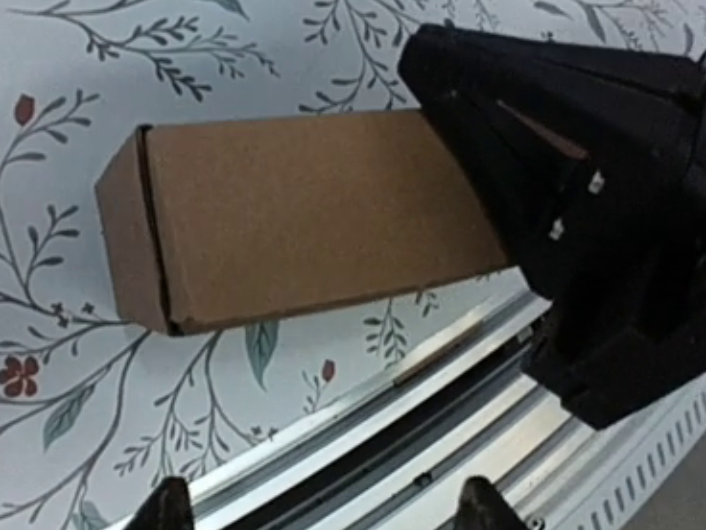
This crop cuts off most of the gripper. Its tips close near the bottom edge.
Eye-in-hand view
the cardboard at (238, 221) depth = 15.3 cm.
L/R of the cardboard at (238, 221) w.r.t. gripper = Left.
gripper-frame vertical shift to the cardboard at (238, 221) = Up: 1.2 cm.
